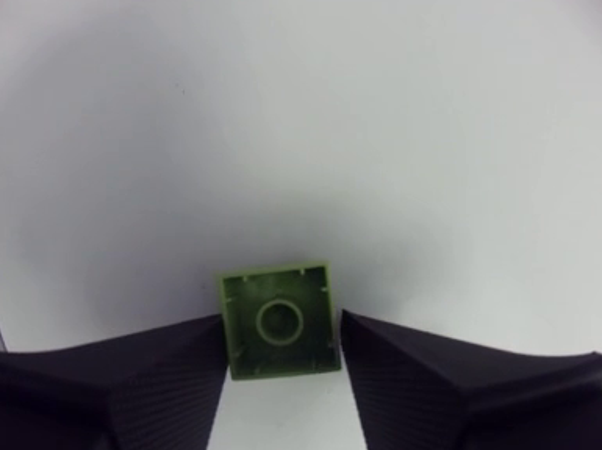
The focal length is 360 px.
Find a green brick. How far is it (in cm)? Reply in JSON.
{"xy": [277, 307], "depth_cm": 12.2}
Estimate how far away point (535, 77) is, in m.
0.125
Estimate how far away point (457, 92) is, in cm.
12.5
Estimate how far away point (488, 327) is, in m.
0.114
